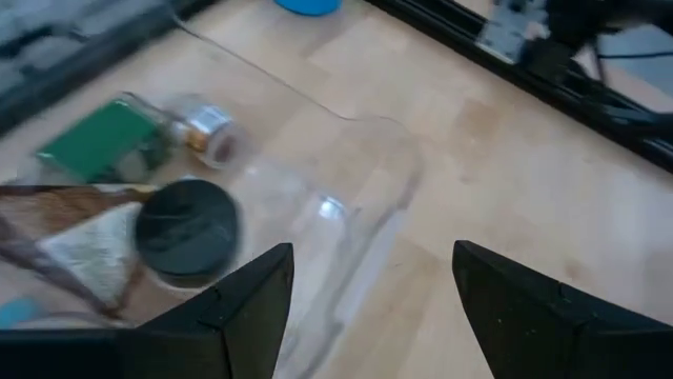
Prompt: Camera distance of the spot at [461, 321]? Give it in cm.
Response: 27.1 cm.

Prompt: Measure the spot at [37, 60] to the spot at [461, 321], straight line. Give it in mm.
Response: 405 mm.

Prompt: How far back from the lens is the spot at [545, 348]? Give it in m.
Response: 0.066 m.

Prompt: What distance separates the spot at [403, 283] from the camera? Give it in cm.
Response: 27.5 cm.

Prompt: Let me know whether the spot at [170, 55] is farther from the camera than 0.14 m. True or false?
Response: True.

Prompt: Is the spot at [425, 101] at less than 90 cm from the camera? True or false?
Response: True.

